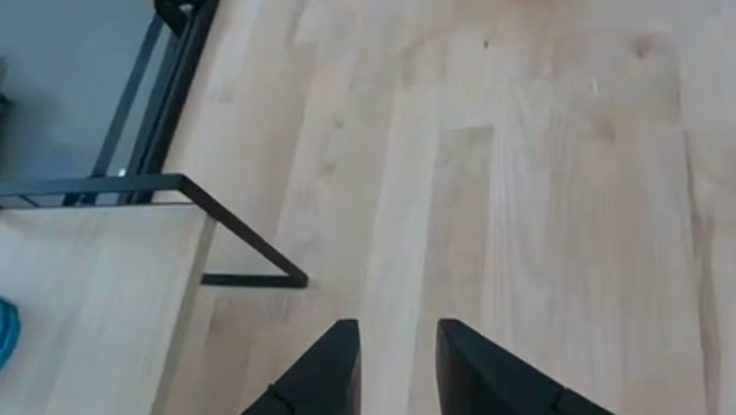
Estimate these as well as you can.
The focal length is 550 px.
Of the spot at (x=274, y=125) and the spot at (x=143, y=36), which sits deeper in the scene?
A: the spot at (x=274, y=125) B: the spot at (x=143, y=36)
B

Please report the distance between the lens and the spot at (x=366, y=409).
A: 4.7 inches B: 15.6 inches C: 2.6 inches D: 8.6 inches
B

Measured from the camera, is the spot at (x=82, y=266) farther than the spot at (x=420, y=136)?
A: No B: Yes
A

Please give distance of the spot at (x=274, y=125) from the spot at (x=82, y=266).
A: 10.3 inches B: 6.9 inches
A

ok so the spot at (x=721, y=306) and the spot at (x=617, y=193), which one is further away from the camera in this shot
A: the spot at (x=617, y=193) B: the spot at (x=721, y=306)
A

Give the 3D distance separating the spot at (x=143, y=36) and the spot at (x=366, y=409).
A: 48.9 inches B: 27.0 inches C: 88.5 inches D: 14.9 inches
C

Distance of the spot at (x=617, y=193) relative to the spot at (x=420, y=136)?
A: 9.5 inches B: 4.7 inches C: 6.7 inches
C

